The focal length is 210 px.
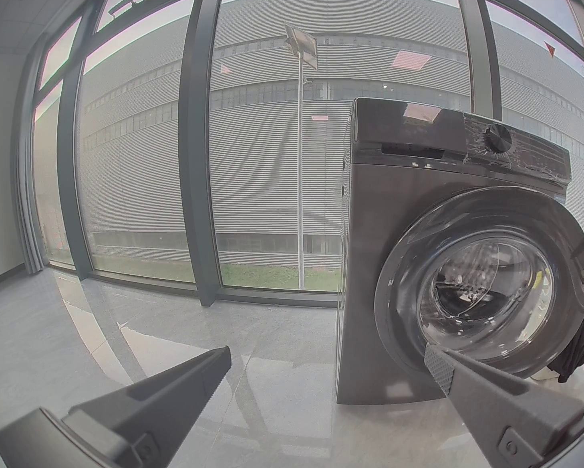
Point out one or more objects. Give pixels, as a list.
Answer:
- screw (510, 445)

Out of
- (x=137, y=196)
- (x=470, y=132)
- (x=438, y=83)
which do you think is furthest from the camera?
(x=137, y=196)

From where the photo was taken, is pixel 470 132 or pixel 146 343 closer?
pixel 470 132

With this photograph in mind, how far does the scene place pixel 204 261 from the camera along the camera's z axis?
1.114 metres

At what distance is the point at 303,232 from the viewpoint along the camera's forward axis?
108.5 cm

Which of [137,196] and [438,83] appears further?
[137,196]

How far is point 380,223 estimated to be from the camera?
363mm

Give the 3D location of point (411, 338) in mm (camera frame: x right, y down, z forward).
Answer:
(266, 238, 390)

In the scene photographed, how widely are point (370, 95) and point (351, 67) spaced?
168mm

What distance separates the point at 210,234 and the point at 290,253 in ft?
1.532

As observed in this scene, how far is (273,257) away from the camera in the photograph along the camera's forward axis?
1156 millimetres

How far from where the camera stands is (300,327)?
946 mm

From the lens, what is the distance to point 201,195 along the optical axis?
106.4cm

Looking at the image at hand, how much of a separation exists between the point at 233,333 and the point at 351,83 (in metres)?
1.312

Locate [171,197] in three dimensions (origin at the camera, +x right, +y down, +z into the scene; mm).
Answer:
(-720, -217, 1171)

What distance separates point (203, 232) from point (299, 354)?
2.544 feet

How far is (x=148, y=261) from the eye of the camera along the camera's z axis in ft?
4.406

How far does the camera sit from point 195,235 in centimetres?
103.8
